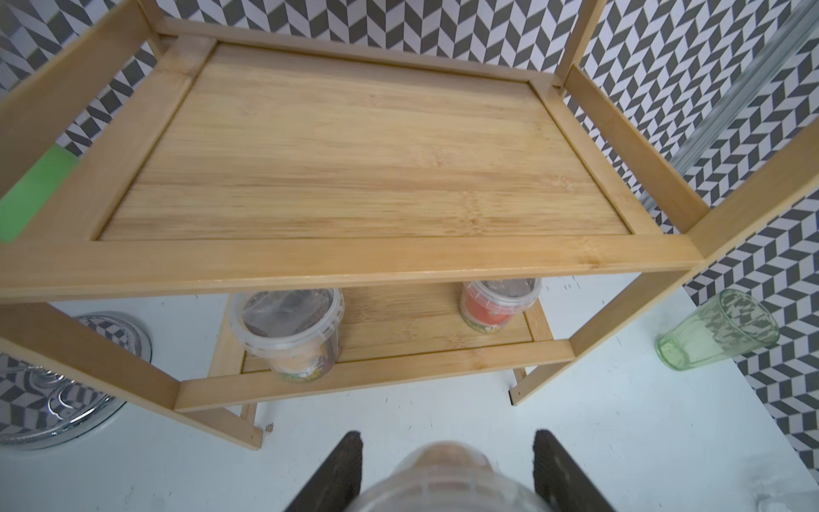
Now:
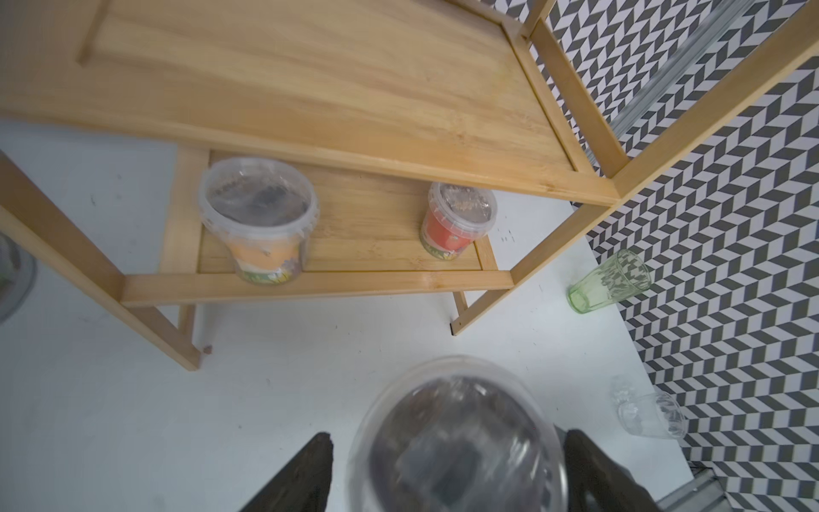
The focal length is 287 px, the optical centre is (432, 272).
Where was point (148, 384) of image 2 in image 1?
[217, 464]
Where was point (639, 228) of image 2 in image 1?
[748, 256]
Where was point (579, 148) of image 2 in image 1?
[633, 200]
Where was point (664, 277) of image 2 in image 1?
[800, 317]
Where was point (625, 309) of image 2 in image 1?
[744, 359]
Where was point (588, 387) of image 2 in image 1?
[704, 472]
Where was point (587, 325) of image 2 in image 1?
[691, 385]
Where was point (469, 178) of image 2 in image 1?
[484, 274]
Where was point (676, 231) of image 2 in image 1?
[807, 256]
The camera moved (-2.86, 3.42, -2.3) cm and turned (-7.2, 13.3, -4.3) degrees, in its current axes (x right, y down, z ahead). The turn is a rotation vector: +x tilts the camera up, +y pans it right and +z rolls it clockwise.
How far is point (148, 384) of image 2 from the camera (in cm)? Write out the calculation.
Same point in image 1: (217, 464)
Lens distortion: small, but non-square pixels can throw off triangulation
Depth ≈ 30.7 cm
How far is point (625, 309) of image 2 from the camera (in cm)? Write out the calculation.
Same point in image 1: (744, 359)
Lens distortion: small
Corrected for the turn = (744, 359) rotated by (7.2, -13.3, 4.3) degrees = (616, 325)
Disparity in y = 325 − 309 = 16 px
Pixels from centre = 325 − 272 = 53 px
Depth = (focal length × move down − pixels from centre × move ahead) ÷ disparity = (287 × 3.42 − 53 × (-2.3)) ÷ 16 = (981.54 − (-121.9)) ÷ 16 = 1103.44 ÷ 16 = 69.0 cm
